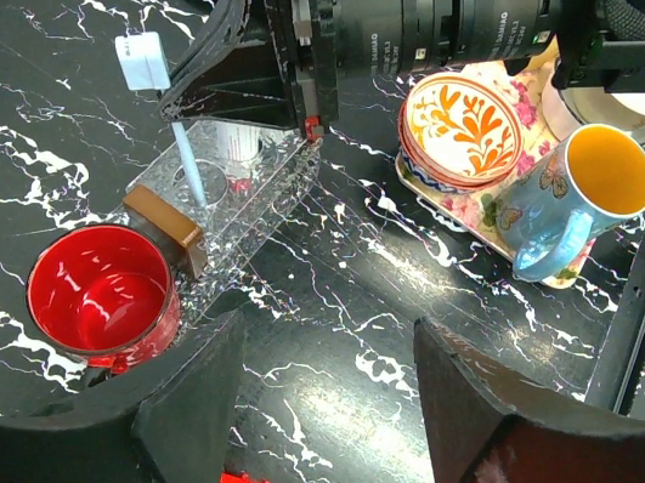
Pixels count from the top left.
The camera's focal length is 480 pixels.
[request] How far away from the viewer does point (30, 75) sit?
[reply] Close to 45.4 centimetres.
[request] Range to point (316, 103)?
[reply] It's 24.2 centimetres away.
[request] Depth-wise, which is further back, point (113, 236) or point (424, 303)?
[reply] Point (424, 303) is further away.
